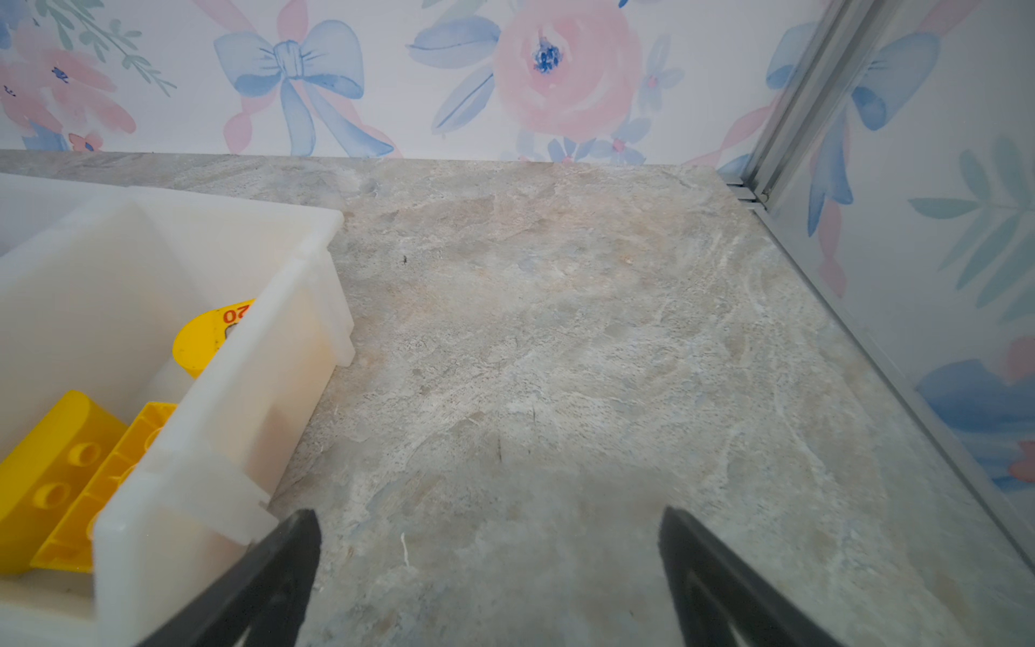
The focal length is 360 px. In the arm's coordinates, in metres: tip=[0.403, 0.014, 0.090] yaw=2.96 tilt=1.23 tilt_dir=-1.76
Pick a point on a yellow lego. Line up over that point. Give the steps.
Yellow lego: at (91, 434)
Where the gripper would land: (482, 592)
Gap right in the picture ≈ -0.175 m
Gap up in the picture ≈ 0.051 m
Picture right, in the arm's axes = (cos(yaw), sin(yaw)) = (cos(2.96), sin(2.96)) = (-0.984, 0.181)
Picture up, in the arm's axes = (-sin(yaw), cos(yaw)) = (-0.181, -0.984)
Move = gap right × picture right + gap up × picture up = -0.175 × (-0.984, 0.181) + 0.051 × (-0.181, -0.984) = (0.163, -0.082) m
Target = tip + move = (0.403, 0.014) + (0.163, -0.082) = (0.566, -0.068) m
Length of the move = √(0.163² + (-0.082)²) = 0.182 m
Lined up already (within 0.02 m)? 0.182 ≥ 0.02, so no
